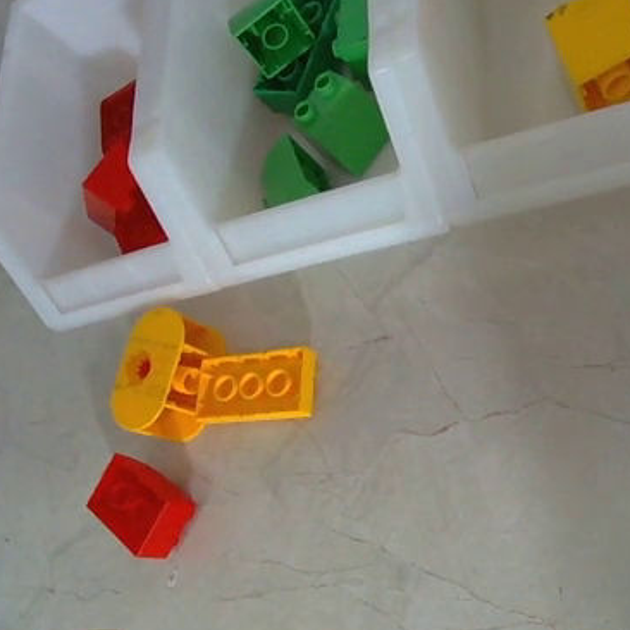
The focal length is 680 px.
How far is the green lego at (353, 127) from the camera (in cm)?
32.0
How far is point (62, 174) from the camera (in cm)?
38.4
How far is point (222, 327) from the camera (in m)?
0.358
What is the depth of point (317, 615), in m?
0.295
